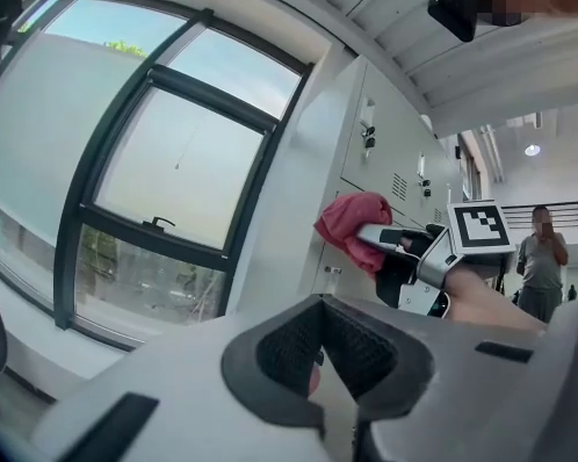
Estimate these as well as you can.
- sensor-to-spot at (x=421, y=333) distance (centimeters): 6
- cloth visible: Yes.
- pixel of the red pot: Not in this picture.
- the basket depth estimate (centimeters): Not in frame.
